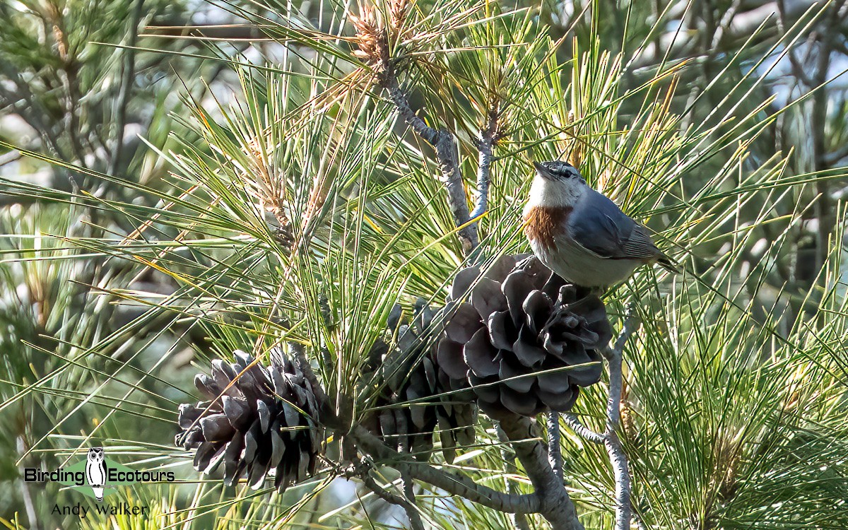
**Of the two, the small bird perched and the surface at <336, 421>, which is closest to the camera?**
The surface at <336, 421> is closer.

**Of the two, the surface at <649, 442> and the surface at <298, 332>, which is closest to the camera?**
The surface at <298, 332> is closer.

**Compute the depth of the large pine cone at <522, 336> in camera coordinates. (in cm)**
82.3 cm from the camera.

